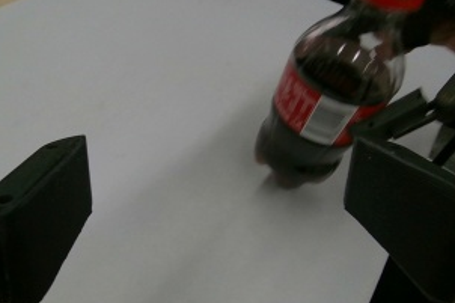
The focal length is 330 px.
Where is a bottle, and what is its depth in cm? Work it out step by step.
Location: (339, 82)
Opposite edges: (304, 33), (388, 100)
Apparent span = √((388 − 304)² + (100 − 33)²) = 107 px
Real span ≈ 5.9 cm
Distance = focal length × real span ÷ apparent span = 330 × 5.9 ÷ 107 = 18.2 cm
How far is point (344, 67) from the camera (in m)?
0.167
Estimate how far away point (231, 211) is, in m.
0.262
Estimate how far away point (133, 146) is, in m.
0.289
